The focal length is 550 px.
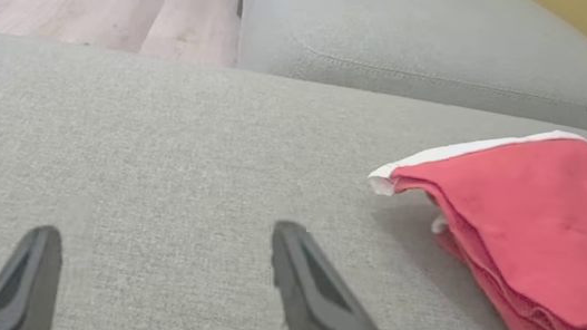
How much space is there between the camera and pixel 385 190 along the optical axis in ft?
1.063

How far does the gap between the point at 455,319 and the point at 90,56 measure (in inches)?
14.13

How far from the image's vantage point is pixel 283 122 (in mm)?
412

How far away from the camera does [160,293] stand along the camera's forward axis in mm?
239

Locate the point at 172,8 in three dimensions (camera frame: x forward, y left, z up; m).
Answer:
(1.887, 0.420, 0.549)

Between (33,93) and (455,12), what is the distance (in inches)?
28.99

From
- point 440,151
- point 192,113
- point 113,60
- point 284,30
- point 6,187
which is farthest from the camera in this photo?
point 284,30

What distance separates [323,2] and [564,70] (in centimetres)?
33.5

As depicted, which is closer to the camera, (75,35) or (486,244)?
(486,244)

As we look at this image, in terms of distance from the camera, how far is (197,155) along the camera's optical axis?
34.0 centimetres

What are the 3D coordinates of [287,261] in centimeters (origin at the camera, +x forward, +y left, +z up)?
(9.7, 0.1, -1.7)

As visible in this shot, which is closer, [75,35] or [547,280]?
[547,280]

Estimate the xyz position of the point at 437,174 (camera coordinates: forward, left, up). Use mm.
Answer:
(297, -70, -5)

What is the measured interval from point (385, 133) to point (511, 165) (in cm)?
12.2

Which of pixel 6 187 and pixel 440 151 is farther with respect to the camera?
pixel 440 151

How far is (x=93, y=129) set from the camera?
1.113 feet

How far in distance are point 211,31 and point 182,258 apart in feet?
5.241

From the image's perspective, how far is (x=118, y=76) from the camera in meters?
0.428

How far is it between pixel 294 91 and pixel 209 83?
2.91 inches

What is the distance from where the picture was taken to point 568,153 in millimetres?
349

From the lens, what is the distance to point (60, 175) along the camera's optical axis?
0.950ft

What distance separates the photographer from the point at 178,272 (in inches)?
9.94

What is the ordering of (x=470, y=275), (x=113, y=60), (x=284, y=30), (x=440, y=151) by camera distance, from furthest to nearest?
(x=284, y=30) → (x=113, y=60) → (x=440, y=151) → (x=470, y=275)
